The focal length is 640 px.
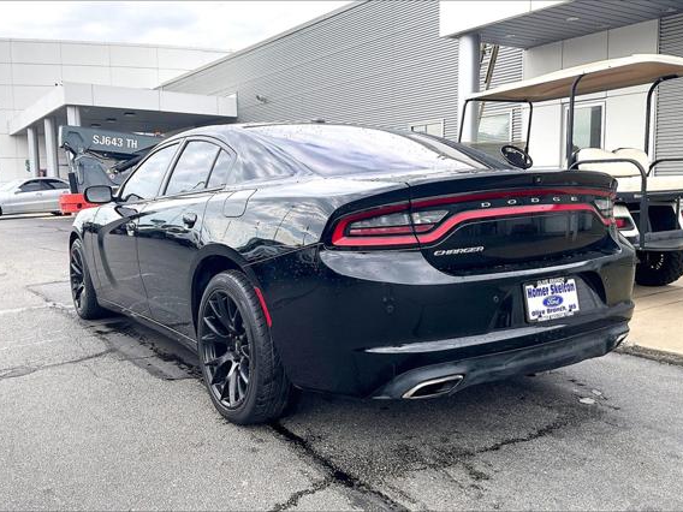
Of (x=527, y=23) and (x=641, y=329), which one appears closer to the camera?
(x=641, y=329)

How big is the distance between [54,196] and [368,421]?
22.3 metres

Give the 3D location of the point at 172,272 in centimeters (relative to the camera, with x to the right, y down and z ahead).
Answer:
(-101, 10, 383)

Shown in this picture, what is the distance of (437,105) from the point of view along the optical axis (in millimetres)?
17666

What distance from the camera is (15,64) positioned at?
4200cm

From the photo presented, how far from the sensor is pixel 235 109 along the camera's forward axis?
28324mm

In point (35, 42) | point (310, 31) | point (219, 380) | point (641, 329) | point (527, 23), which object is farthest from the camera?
point (35, 42)

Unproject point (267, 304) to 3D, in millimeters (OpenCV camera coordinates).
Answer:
(-336, 221, 2923)

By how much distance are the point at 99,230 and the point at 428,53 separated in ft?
47.1

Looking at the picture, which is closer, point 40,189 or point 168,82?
point 40,189

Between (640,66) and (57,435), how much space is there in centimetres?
595

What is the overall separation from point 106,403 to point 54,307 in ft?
10.5

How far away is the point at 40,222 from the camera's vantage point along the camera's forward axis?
19971mm

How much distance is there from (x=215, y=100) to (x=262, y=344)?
26718 mm

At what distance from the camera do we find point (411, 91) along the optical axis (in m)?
18.3

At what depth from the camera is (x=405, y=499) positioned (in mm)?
2510

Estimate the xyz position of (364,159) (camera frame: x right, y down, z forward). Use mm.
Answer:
(125, -516, 3442)

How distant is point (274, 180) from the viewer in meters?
3.28

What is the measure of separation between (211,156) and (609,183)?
7.41ft

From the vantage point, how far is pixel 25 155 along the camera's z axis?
43.1m

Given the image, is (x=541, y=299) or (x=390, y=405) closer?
(x=541, y=299)

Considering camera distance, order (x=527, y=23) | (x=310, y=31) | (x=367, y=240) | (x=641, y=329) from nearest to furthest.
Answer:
(x=367, y=240) < (x=641, y=329) < (x=527, y=23) < (x=310, y=31)

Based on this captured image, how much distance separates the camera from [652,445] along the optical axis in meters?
3.05
